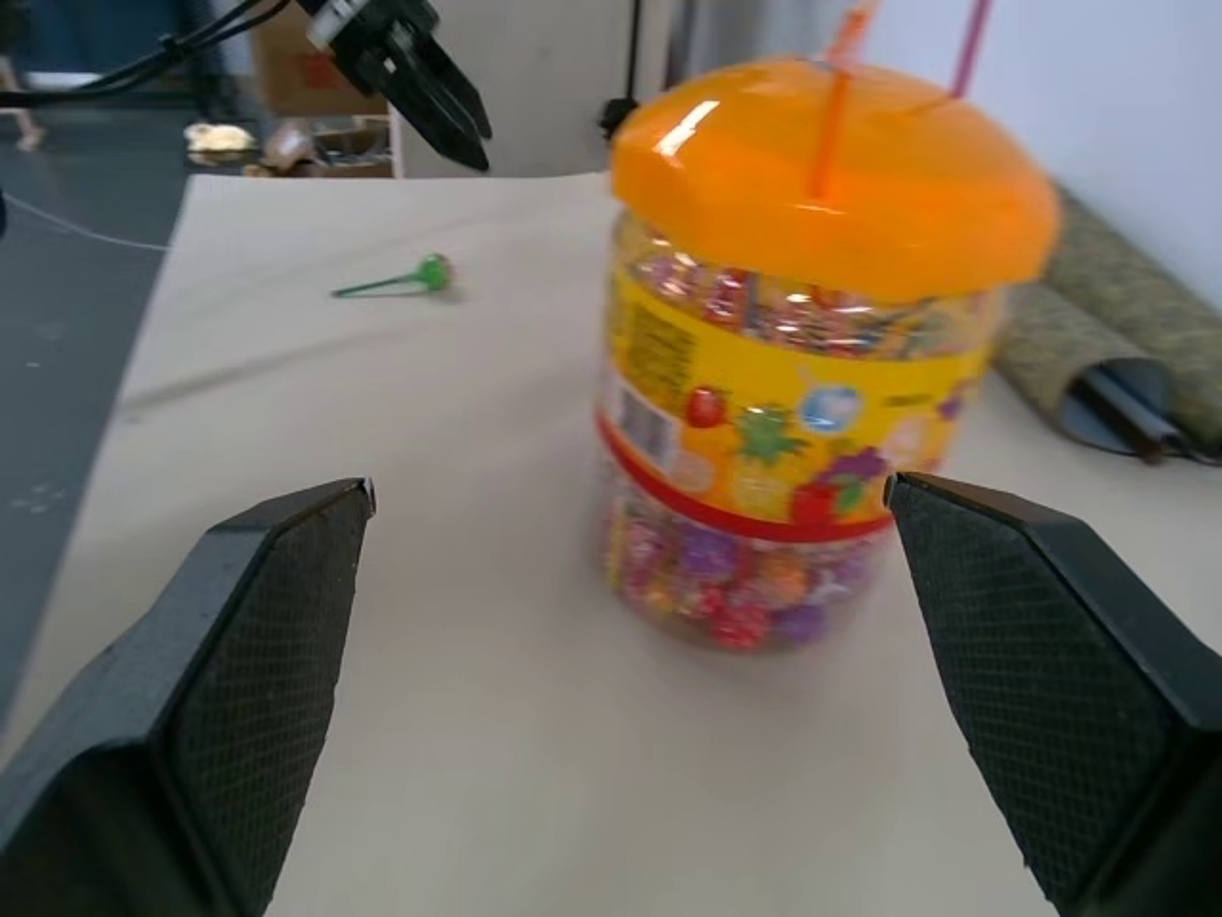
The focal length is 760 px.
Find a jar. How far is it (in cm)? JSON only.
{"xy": [799, 342], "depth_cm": 20.8}
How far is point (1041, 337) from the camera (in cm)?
45.5
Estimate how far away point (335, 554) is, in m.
0.088
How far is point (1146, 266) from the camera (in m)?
0.523
